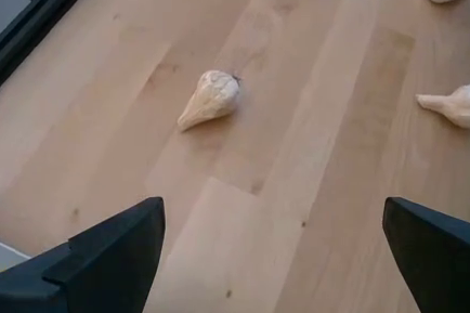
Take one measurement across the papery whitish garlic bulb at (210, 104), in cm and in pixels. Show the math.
Physical span ≈ 3.5 cm
Edge pixels: (192, 95), (227, 114)
Span in pixels = √((227 − 192)² + (114 − 95)²) = 40 px
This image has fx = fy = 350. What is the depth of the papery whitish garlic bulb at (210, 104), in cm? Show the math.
Distance = focal length × physical span ÷ span in pixels = 350 × 3.5 ÷ 40 = 30.6 cm
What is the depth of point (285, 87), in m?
0.35
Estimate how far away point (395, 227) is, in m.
0.10
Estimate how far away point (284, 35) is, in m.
0.38
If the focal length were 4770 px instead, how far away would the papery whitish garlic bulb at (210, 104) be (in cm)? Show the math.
Distance = focal length × physical span ÷ span in pixels = 4770 × 3.5 ÷ 40 = 417.4 cm
